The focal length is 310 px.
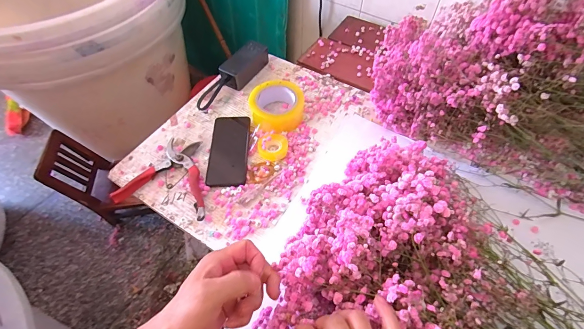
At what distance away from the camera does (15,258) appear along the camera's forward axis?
1145mm

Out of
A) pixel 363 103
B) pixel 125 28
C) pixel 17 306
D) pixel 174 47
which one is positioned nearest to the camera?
pixel 17 306

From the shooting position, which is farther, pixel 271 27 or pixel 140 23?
pixel 271 27

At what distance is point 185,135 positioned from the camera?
0.661 meters

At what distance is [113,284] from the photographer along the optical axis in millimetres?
1098

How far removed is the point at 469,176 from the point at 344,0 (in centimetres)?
65.3

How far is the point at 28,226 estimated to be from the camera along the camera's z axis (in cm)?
121.2

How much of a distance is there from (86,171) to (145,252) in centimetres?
36.1

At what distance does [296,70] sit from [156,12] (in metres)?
0.481

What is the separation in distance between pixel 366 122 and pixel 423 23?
12.94 inches

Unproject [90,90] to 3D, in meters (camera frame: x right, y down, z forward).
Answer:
(-0.597, -0.220, 0.910)

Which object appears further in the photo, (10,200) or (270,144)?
(10,200)

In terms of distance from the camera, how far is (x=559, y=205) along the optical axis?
55.0cm

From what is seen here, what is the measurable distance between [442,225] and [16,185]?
1.682 meters

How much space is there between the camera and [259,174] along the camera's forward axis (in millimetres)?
591

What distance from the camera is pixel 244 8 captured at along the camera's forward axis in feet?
3.846

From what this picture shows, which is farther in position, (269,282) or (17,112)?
(17,112)

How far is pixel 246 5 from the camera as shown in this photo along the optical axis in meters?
1.153

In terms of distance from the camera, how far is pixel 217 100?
71.5 centimetres

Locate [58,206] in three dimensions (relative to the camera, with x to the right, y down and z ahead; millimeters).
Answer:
(-957, 172, 1259)

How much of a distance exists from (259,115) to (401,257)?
378mm

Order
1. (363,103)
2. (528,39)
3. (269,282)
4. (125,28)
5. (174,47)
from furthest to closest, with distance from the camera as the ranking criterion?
(174,47) > (125,28) > (363,103) > (528,39) > (269,282)

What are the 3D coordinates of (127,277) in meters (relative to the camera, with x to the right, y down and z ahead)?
(-0.592, 0.408, 1.117)
